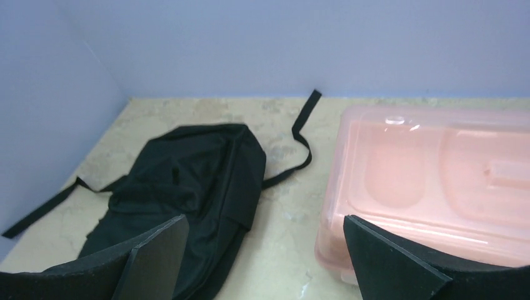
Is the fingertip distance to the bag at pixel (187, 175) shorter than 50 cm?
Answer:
Yes
